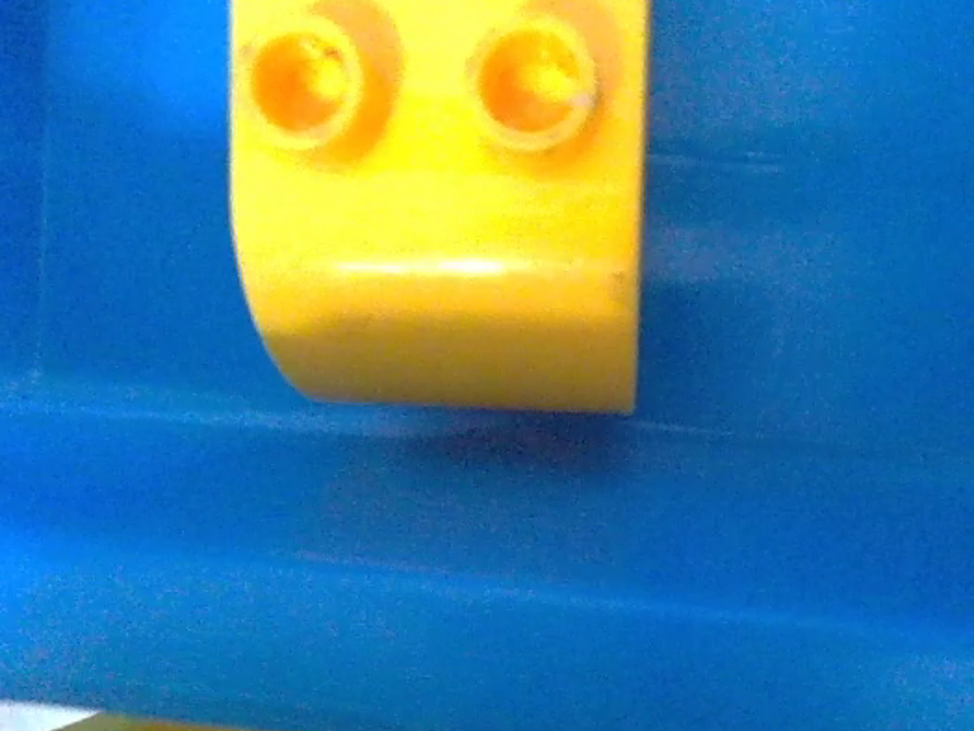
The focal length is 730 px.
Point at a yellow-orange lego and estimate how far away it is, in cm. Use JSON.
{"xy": [438, 110], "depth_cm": 5.3}
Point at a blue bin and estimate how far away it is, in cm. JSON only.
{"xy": [921, 329], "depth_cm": 8.7}
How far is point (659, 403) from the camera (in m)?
0.091
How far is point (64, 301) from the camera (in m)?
0.096
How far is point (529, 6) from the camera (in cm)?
5.2
